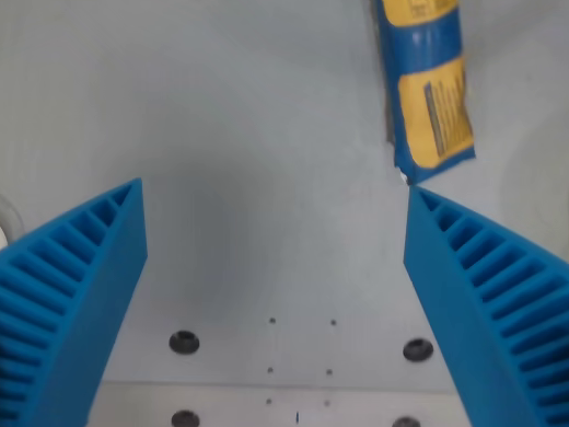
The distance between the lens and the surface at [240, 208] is 36 centimeters.
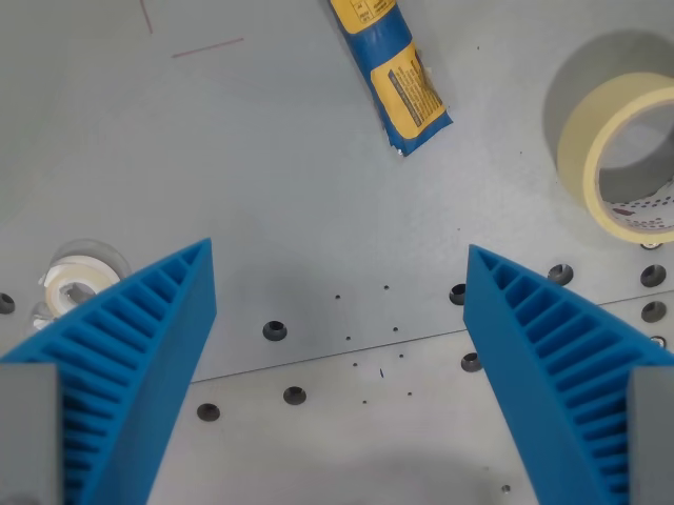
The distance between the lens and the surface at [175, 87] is 40 centimeters.
